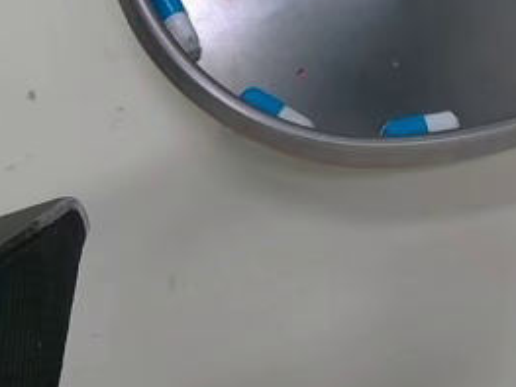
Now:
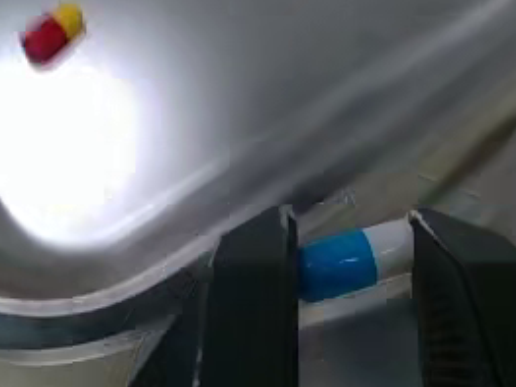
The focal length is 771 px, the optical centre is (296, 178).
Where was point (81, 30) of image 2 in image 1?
out of view
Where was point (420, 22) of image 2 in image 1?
out of view
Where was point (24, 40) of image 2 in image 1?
out of view
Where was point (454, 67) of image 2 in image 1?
out of view
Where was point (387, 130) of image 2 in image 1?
out of view
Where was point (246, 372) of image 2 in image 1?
on the gripper
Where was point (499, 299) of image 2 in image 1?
on the gripper
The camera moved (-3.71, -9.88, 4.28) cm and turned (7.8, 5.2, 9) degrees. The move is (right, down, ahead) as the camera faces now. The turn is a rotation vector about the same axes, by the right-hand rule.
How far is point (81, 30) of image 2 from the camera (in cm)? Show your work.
Same point in image 1: out of view, so can't triangulate
Depth by eye ≈ 20.3 cm
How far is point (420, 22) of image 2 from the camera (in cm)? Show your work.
Same point in image 1: out of view, so can't triangulate
Depth by eye ≈ 21.2 cm
